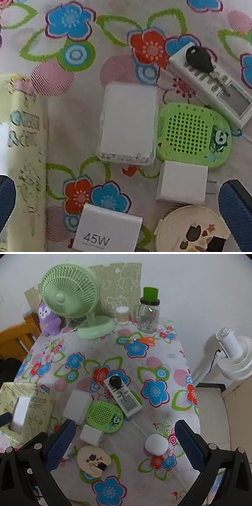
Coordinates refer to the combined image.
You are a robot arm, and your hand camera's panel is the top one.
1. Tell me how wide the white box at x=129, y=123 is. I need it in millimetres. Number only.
55
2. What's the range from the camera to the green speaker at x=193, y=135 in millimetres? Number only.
271
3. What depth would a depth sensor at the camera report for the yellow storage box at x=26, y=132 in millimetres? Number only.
190
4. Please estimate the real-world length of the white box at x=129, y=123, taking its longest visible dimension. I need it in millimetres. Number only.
85
